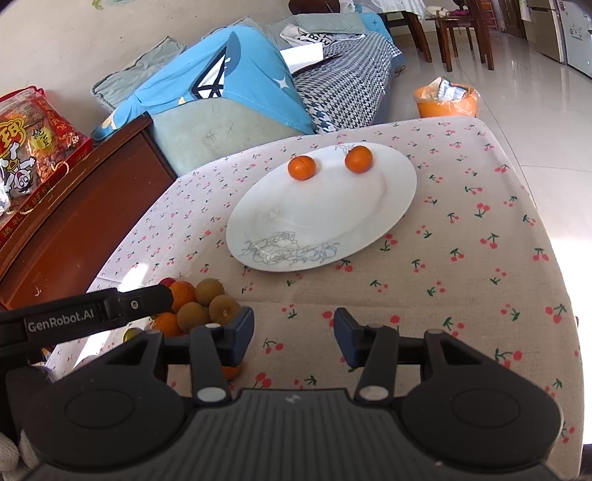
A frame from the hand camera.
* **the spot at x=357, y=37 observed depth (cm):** 128.8
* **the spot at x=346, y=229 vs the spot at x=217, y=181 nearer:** spot at x=346, y=229
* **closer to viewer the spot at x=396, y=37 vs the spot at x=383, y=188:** spot at x=383, y=188
